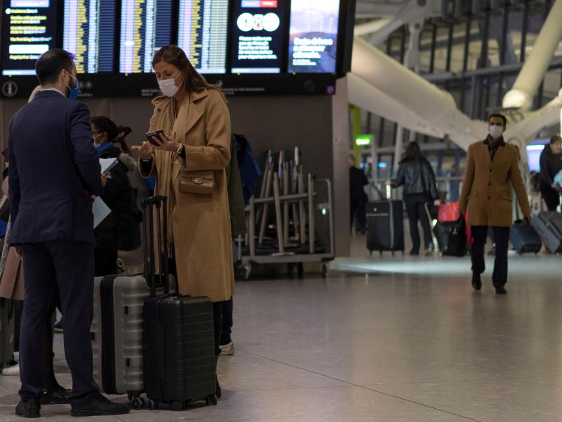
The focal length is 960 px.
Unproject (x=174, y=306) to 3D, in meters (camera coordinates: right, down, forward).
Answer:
(-0.49, 0.44, 4.49)

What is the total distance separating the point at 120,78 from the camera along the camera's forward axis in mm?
10856

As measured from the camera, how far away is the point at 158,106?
499 cm

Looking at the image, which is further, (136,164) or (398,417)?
(136,164)

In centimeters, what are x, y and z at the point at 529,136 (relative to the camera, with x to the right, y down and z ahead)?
(597, -178, 2323)

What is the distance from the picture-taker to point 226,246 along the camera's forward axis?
15.9ft

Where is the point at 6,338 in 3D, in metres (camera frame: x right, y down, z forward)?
(-1.65, 0.76, 5.77)

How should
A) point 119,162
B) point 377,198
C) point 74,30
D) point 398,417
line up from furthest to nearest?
1. point 377,198
2. point 74,30
3. point 119,162
4. point 398,417

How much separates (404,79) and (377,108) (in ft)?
9.28

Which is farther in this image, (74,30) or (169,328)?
(74,30)

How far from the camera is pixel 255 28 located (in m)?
11.1

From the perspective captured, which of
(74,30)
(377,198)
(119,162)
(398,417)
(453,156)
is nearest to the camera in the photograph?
(398,417)

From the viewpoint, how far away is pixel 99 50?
10.7 metres

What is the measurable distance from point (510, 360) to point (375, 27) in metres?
29.9

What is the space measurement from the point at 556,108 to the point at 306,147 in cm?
1289

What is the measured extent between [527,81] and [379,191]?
536 centimetres

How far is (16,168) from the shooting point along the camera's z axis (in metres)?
4.43

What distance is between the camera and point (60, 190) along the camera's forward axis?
4.26 metres

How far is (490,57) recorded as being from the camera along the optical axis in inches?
1391

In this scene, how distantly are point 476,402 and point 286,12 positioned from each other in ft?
24.3

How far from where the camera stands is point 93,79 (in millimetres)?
10760

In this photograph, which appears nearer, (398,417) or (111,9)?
(398,417)

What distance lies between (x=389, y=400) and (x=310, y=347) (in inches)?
68.6
